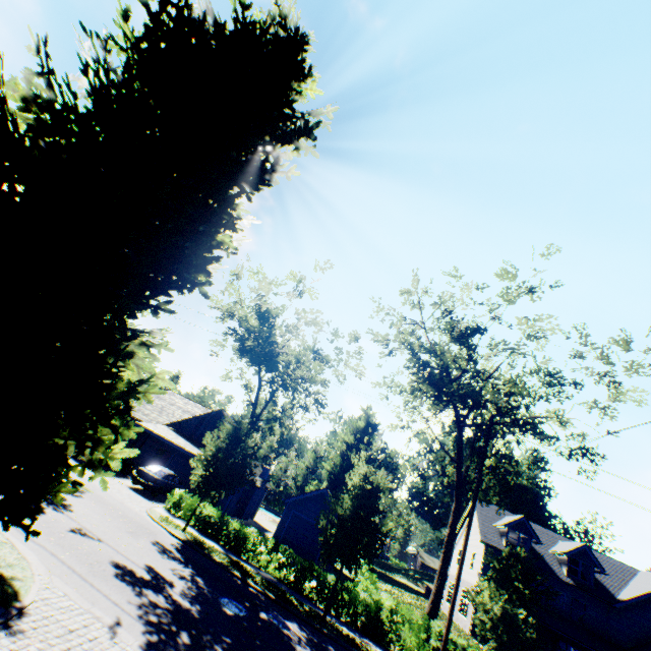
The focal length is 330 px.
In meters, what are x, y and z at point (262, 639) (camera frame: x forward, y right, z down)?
(10.30, -1.98, 9.93)

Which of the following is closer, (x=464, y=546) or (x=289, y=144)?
(x=289, y=144)

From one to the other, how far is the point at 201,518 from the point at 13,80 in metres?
20.9

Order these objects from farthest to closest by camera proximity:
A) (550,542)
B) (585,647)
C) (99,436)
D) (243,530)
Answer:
1. (550,542)
2. (585,647)
3. (243,530)
4. (99,436)

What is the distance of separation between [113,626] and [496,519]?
119ft

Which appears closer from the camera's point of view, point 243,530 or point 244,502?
point 243,530

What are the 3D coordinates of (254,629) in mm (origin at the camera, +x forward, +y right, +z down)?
(10688, -2321, 9969)

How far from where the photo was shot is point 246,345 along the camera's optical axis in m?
22.4

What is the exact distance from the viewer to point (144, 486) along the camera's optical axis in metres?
21.0

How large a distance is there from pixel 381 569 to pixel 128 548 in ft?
205

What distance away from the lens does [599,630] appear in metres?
26.0

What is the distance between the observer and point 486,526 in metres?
31.5

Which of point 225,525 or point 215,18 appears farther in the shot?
point 225,525

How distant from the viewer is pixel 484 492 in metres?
65.2

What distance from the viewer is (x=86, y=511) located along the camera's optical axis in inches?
514

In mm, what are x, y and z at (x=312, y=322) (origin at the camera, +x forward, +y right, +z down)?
(20641, -806, -161)

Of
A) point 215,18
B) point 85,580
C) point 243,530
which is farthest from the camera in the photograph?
point 243,530

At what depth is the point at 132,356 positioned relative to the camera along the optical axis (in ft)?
18.1

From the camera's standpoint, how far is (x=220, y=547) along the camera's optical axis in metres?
17.6

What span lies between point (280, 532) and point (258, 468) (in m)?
10.4

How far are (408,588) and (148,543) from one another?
4517 centimetres

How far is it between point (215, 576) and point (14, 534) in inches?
301

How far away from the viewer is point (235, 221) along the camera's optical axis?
25.2 feet
